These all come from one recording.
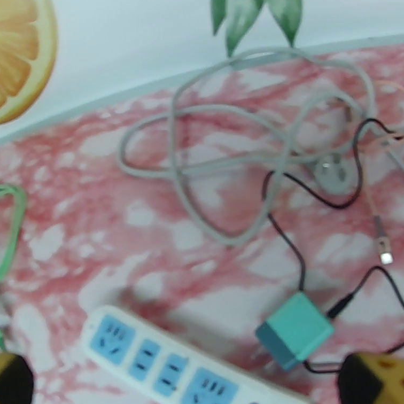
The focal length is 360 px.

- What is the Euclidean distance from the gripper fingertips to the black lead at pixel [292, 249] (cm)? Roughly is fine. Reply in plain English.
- My estimate: 21 cm.
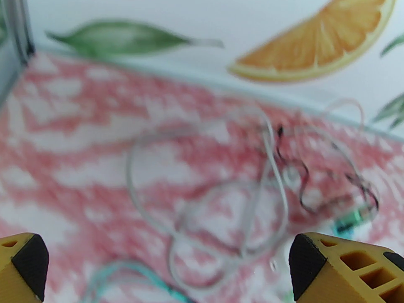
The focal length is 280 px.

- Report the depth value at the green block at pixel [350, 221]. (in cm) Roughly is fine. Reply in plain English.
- I'd estimate 35 cm.
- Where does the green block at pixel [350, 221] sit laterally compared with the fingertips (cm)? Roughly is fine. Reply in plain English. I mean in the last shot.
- Roughly 31 cm to the right for the green block at pixel [350, 221].
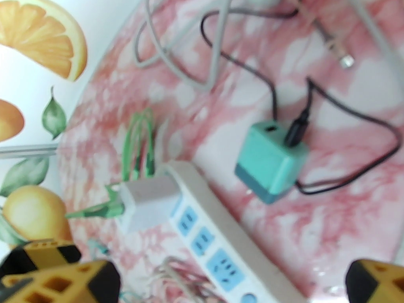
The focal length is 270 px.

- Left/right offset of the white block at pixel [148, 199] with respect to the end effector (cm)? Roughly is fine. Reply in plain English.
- Roughly 7 cm to the left.
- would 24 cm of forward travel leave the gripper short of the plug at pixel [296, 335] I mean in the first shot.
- No.
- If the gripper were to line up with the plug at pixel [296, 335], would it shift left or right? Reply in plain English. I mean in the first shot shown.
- My answer: right.
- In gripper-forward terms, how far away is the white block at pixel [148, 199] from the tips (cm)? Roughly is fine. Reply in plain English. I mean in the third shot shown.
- Roughly 11 cm.
